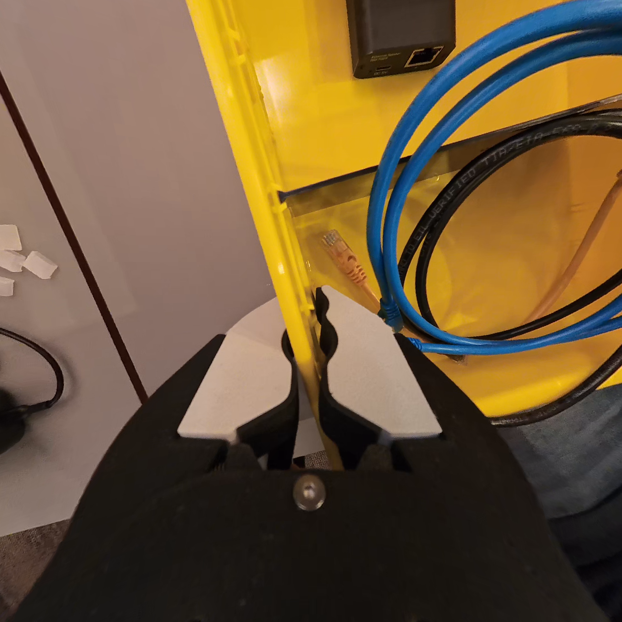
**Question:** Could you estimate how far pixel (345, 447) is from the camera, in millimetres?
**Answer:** About 73mm

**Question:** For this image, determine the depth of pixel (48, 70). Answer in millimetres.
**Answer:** About 144mm

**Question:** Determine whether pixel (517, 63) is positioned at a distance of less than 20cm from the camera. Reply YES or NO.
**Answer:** YES

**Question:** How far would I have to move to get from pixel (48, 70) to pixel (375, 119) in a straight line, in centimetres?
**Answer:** About 18.5cm

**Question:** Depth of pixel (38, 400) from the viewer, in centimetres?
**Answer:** About 19.6cm

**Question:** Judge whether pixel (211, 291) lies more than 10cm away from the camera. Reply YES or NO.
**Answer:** YES

